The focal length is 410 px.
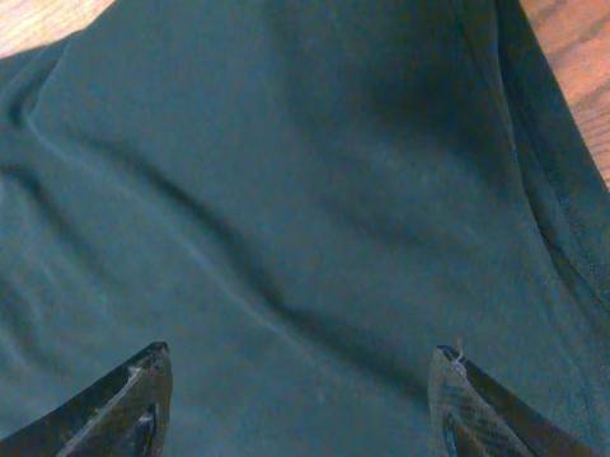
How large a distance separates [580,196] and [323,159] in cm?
12.2

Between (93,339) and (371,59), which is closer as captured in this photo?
(371,59)

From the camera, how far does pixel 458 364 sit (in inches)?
3.34

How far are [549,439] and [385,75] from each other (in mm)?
186

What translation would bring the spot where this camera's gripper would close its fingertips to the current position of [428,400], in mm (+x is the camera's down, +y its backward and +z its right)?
(52, -113, 63)

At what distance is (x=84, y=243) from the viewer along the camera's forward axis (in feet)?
0.906

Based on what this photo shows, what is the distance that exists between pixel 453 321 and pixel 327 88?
0.448 ft

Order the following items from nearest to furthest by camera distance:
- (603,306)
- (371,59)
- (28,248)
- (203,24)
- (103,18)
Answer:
(603,306) < (371,59) < (203,24) < (103,18) < (28,248)

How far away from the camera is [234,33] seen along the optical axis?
23.7cm

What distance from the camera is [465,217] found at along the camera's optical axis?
0.657 ft

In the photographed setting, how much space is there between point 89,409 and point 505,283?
0.184 meters

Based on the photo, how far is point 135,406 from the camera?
7.6 cm

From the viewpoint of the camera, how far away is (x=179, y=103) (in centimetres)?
25.0

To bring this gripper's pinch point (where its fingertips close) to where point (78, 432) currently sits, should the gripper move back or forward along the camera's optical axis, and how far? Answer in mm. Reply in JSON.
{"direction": "back", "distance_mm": 37}

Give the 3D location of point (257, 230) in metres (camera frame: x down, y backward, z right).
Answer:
(0.001, -0.235, -0.027)

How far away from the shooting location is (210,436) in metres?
0.248

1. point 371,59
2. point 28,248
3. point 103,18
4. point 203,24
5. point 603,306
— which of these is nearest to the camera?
point 603,306

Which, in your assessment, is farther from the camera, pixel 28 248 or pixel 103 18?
pixel 28 248

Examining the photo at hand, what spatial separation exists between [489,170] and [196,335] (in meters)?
0.187

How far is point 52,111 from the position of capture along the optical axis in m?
0.283

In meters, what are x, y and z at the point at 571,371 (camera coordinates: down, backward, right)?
(0.065, -0.187, 0.121)

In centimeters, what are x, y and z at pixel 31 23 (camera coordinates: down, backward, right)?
(-14.6, -28.9, -19.5)

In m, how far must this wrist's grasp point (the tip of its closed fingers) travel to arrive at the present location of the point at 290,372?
0.144

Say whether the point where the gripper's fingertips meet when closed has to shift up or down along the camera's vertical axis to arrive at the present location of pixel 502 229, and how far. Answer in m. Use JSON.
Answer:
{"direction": "up", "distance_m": 0.034}

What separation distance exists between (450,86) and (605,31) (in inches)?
2.63

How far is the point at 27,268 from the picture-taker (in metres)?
0.294

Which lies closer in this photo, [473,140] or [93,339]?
[473,140]
